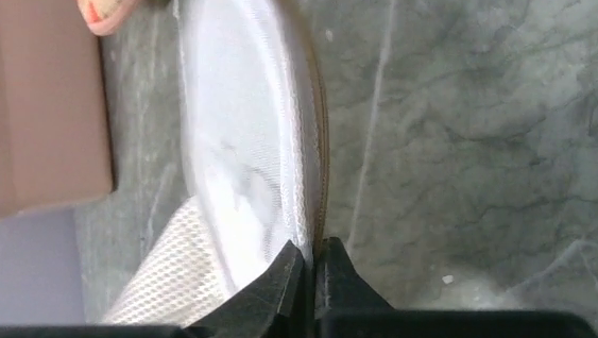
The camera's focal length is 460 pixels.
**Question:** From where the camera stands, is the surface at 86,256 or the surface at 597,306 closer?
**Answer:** I'd say the surface at 597,306.

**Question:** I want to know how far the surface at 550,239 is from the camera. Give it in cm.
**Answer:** About 11.8 centimeters from the camera.

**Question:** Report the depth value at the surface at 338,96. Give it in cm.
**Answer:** Its depth is about 19.0 centimeters.

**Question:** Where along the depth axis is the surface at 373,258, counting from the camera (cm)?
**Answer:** It's roughly 17.7 centimeters from the lens.

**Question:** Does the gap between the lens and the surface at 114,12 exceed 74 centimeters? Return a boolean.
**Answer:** false

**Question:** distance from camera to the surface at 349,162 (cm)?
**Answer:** It's roughly 18.6 centimeters from the lens.

